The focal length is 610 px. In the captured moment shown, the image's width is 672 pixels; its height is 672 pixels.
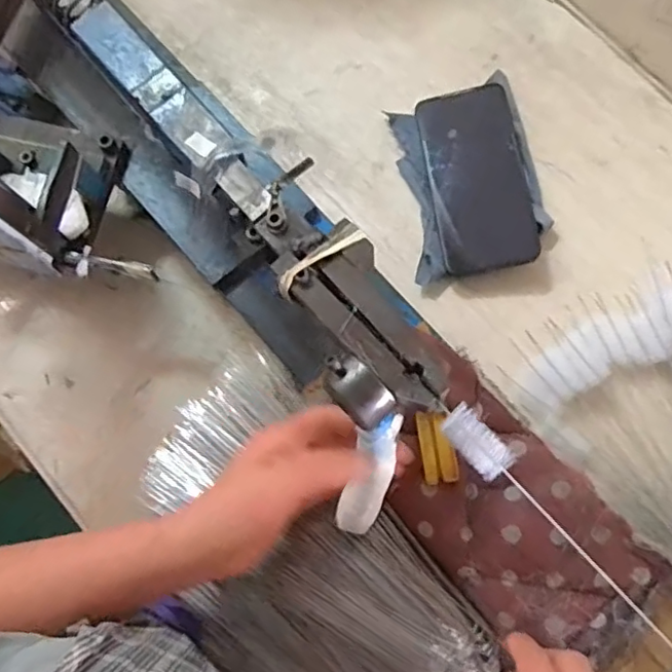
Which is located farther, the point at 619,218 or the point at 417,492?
the point at 619,218

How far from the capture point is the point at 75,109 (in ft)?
1.751

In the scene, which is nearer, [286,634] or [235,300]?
[286,634]

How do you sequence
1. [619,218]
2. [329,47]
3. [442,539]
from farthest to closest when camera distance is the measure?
[329,47]
[619,218]
[442,539]

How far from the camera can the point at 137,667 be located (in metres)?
0.278

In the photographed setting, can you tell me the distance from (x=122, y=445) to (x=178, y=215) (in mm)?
187

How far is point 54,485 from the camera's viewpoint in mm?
484

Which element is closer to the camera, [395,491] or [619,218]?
[395,491]

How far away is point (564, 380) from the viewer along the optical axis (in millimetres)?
451

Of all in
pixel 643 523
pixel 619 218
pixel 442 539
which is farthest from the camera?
pixel 619 218

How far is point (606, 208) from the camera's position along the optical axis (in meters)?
0.518

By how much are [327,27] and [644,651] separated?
1.903 feet

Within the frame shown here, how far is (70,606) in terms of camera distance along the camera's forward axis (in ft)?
1.064

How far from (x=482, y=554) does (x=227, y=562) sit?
16.5cm

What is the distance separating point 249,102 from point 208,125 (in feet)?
0.727

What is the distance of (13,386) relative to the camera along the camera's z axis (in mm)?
510

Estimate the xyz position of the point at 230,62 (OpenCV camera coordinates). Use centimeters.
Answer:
(-9.4, -24.7, 58.1)

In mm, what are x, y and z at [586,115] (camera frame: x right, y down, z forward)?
(225, -196, 543)

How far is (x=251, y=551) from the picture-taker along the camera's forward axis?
0.343m

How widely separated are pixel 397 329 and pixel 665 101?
0.394m

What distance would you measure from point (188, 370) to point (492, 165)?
301 mm

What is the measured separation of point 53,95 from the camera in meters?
0.552

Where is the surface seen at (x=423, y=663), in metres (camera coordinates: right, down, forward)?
(0.058, 0.217, 0.383)
